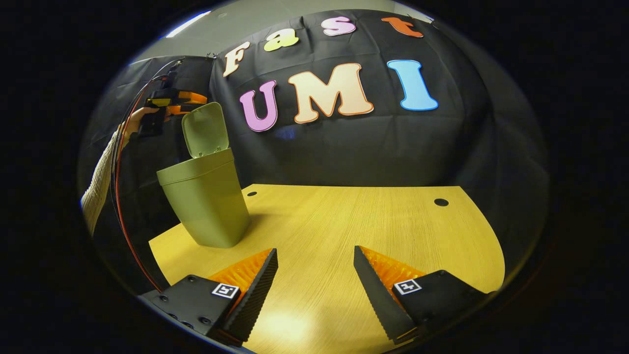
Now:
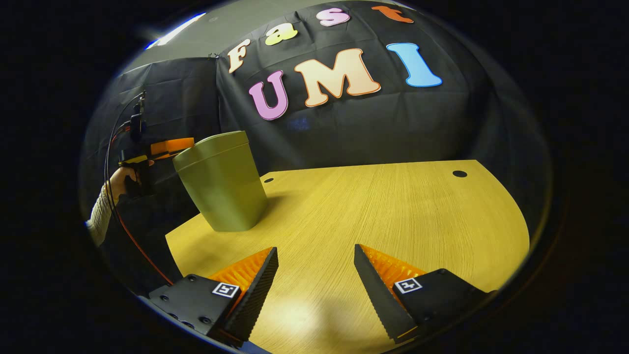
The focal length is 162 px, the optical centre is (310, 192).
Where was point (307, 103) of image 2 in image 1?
[297, 119]
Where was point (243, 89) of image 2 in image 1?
[234, 96]
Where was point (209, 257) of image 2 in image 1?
[194, 269]
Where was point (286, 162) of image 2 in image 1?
[270, 177]
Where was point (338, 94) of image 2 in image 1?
[329, 112]
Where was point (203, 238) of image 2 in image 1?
[186, 250]
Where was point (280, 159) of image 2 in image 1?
[264, 173]
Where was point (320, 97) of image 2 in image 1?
[310, 114]
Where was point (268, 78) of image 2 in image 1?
[260, 88]
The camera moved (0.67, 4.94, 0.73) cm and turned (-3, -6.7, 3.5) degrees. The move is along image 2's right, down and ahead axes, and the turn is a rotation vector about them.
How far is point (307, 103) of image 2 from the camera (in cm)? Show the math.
Match in image 1: (297, 119)
Lens distortion: too large to triangulate
Depth by eye: about 59.4 cm
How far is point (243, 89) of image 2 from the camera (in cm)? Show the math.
Match in image 1: (234, 96)
Lens distortion: too large to triangulate
Depth by eye: about 69.9 cm
